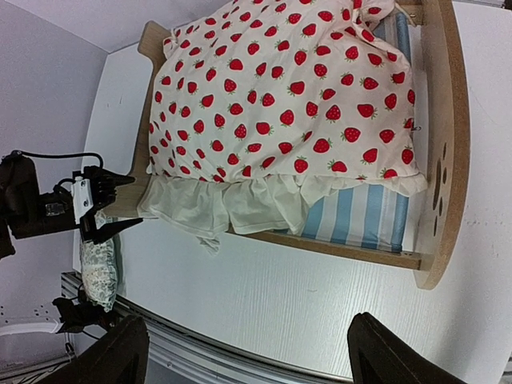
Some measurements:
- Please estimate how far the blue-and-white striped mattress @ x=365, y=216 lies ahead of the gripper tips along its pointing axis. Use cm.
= 21.1
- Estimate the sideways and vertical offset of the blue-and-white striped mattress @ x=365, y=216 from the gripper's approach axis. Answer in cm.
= 14.5 right / 8.0 down
